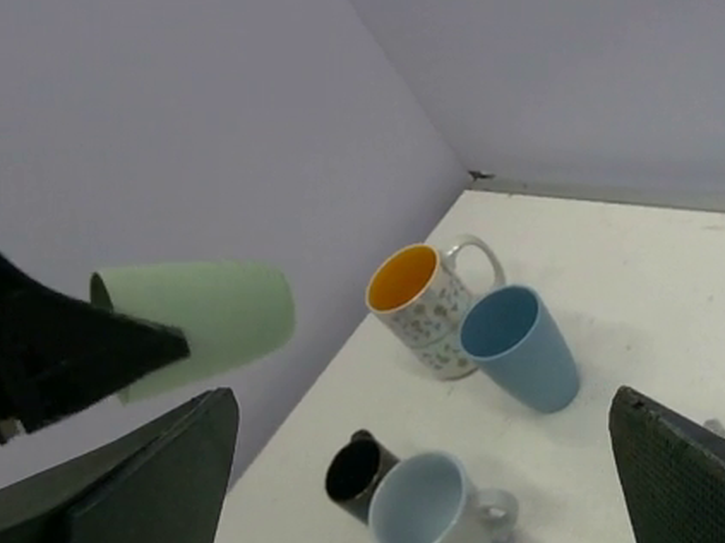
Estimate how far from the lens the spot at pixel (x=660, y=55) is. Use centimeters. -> 57.5
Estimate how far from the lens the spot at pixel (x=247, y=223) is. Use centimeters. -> 81.2
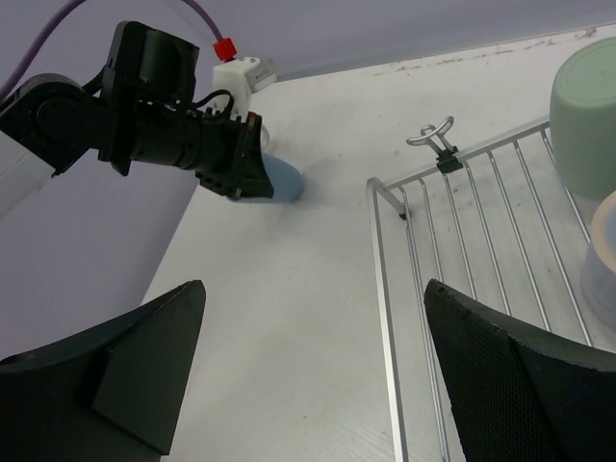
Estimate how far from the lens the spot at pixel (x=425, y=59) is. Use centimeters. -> 53.9
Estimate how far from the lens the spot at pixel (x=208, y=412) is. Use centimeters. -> 53.2
